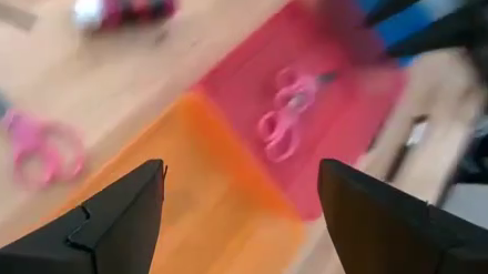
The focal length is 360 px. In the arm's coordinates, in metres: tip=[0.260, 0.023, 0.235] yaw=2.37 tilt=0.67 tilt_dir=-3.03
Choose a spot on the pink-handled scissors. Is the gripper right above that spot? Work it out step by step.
Pink-handled scissors: pixel (298, 84)
Where the gripper would land: (101, 168)
Error right in the picture ≈ 0.240 m
Error up in the picture ≈ 0.102 m
Picture right, in the arm's axes = (cos(yaw), sin(yaw)) = (cos(2.37), sin(2.37)) = (-0.717, 0.697)
Picture up, in the arm's axes = (-sin(yaw), cos(yaw)) = (-0.697, -0.717)
Move = error right · picture right + error up · picture up = 0.240 · (-0.717, 0.697) + 0.102 · (-0.697, -0.717) = (-0.243, 0.094) m
Target = tip + move = (0.260, 0.023) + (-0.243, 0.094) = (0.017, 0.117) m
Length of the move = √((-0.243)² + 0.094²) = 0.261 m
Lined up (within 0.02 m)? 0.261 ≥ 0.02, so no
